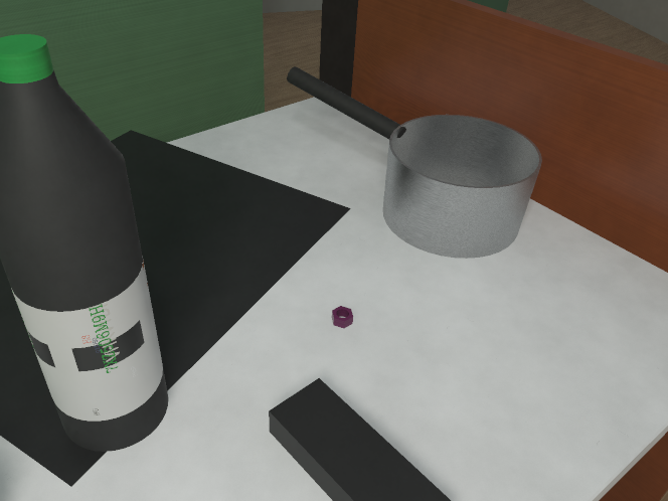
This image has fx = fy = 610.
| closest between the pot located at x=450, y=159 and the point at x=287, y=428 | the point at x=287, y=428 |
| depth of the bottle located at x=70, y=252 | 353 mm |
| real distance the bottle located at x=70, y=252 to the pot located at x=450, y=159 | 556 mm |
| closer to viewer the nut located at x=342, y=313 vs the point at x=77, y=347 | the point at x=77, y=347 |
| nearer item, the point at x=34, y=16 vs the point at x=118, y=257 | the point at x=118, y=257 |
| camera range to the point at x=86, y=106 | 991 mm |
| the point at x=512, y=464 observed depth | 490 mm |
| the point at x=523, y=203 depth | 680 mm |
